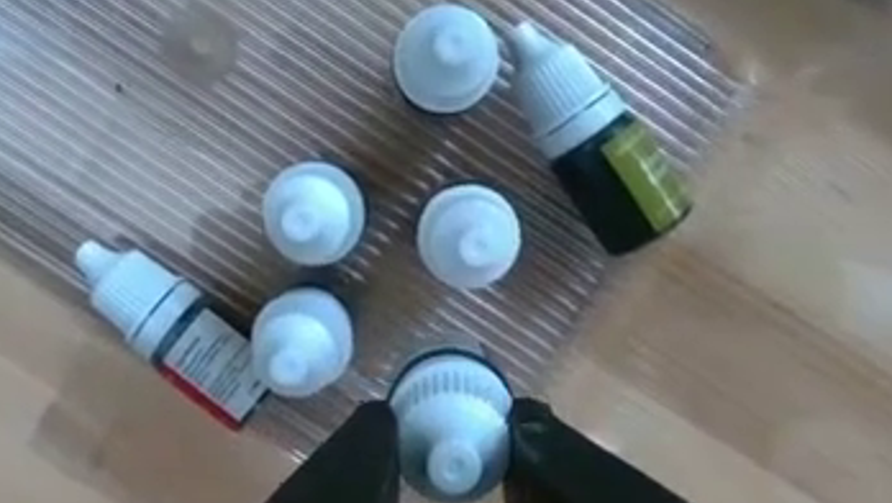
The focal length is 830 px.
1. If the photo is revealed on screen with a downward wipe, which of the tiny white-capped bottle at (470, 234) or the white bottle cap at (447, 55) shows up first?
The white bottle cap
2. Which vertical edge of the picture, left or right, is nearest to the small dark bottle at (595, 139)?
Right
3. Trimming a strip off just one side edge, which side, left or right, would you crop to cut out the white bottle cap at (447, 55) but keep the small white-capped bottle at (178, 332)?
Right
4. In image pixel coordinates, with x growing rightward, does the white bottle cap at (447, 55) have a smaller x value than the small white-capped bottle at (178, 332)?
No
